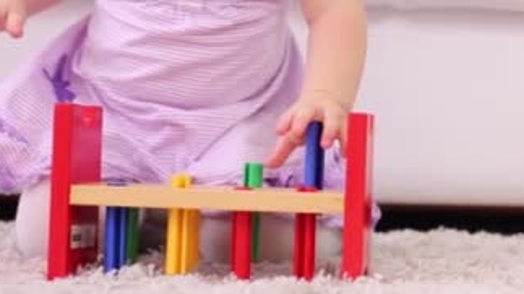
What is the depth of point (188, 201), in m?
1.93
